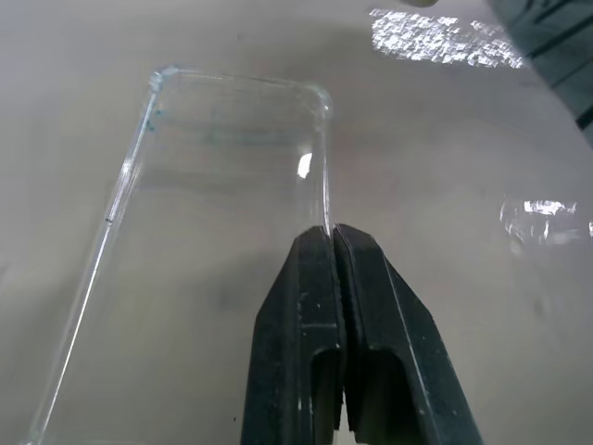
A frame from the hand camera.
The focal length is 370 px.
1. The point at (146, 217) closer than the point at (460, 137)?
Yes
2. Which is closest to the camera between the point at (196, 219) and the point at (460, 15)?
point at (196, 219)
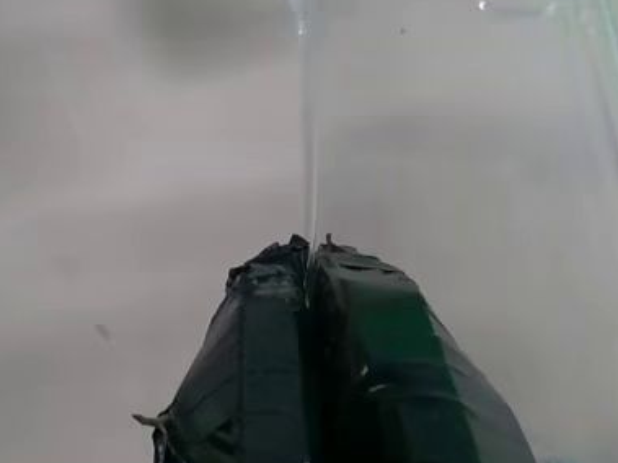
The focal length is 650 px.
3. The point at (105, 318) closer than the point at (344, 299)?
No
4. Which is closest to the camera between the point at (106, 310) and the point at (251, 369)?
point at (251, 369)
